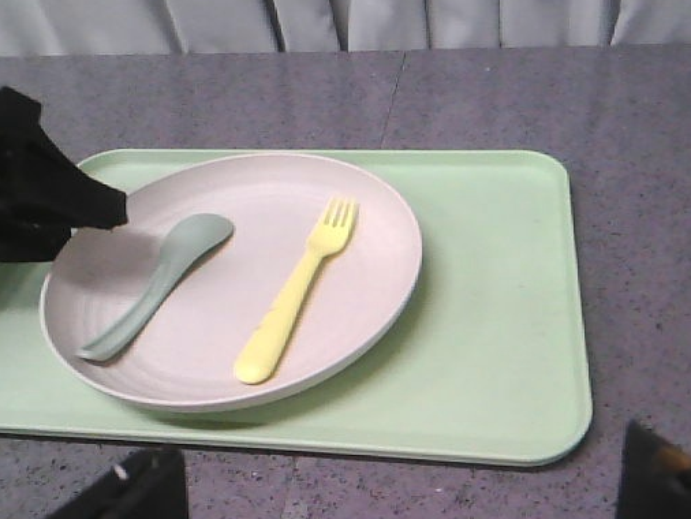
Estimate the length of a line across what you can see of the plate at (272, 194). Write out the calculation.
Physical size: about 22.1 cm
Edge pixels: (50, 344), (415, 222)
Size in the image = sqrt((415 - 50)^2 + (344 - 222)^2) = 385 px
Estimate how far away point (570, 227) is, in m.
0.430
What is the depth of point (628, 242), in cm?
43.6
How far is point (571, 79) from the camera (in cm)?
59.9
